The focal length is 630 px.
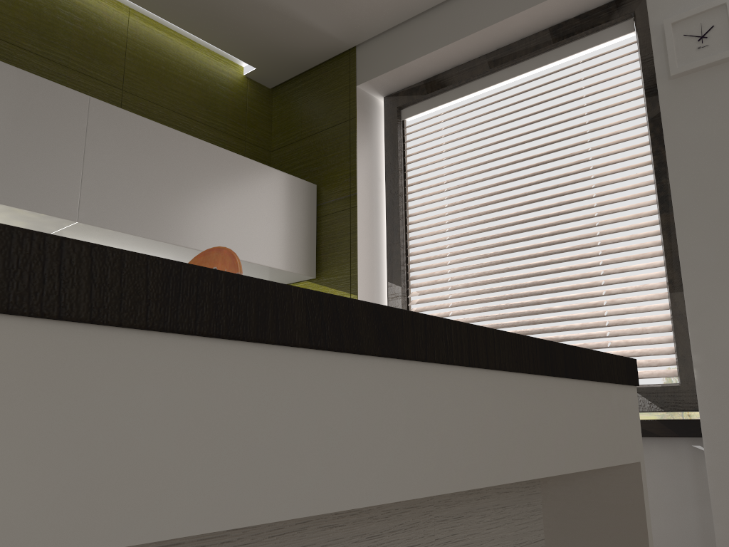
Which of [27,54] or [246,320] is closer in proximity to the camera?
[246,320]

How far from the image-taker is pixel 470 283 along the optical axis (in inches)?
98.5

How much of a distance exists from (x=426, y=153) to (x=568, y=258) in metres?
10.0

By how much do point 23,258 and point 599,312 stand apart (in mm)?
2039

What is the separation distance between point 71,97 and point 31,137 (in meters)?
0.20

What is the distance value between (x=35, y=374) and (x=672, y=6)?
2018 mm

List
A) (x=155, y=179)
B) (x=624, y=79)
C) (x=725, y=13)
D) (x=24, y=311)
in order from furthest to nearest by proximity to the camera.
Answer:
(x=624, y=79) → (x=155, y=179) → (x=725, y=13) → (x=24, y=311)

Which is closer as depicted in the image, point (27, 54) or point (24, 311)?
point (24, 311)

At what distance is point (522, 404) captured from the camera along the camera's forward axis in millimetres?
864

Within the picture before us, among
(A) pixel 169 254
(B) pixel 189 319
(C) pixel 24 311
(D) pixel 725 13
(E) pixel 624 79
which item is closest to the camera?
(C) pixel 24 311

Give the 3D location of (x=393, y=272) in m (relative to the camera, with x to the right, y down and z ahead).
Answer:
(0.12, 0.00, 2.70)

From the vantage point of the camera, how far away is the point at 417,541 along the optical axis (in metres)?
0.97

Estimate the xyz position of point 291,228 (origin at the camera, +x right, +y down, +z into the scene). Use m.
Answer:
(-0.31, -0.19, 2.68)

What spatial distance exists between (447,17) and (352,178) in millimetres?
754

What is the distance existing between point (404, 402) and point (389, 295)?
6.67 ft

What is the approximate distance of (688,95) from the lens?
1.78 metres

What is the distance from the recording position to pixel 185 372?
0.46 metres

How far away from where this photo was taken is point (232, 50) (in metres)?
2.87

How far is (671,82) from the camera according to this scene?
5.95ft

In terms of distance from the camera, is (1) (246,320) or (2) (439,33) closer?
(1) (246,320)

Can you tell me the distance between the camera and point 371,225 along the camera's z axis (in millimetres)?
2750

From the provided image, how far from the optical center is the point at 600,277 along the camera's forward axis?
12.1 meters

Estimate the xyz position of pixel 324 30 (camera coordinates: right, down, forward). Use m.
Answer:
(-0.17, -1.05, 2.73)
